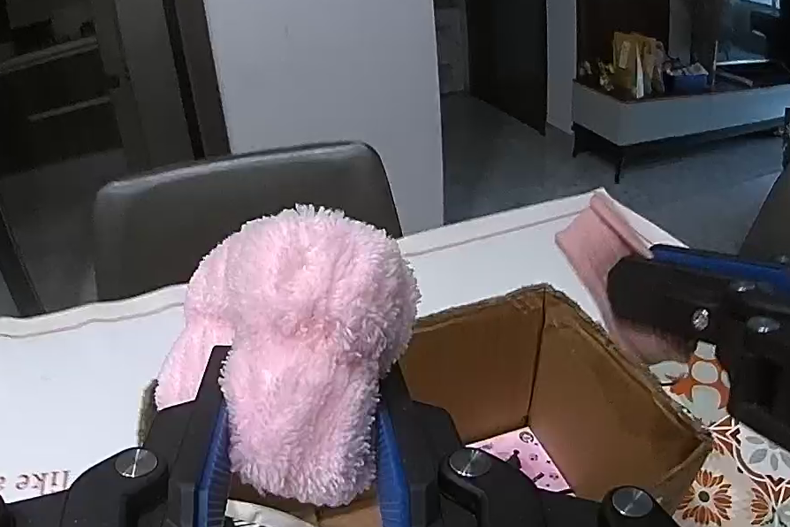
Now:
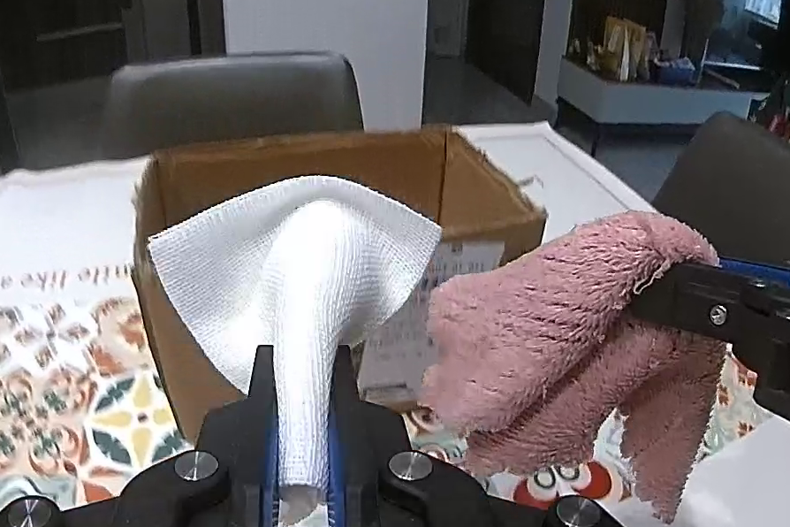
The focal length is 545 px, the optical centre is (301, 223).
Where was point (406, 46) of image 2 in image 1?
[419, 98]
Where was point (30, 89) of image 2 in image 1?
[28, 172]
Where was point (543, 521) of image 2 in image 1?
on the gripper
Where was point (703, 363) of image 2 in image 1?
moved
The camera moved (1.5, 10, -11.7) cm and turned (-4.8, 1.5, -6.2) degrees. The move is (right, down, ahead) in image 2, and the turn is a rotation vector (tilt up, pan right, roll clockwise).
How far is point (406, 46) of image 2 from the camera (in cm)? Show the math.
In image 1: (419, 98)
Lens distortion: too large to triangulate
Depth ≈ 153.1 cm
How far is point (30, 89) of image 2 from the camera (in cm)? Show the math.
In image 1: (28, 172)
Lens distortion: too large to triangulate
Depth ≈ 318.0 cm
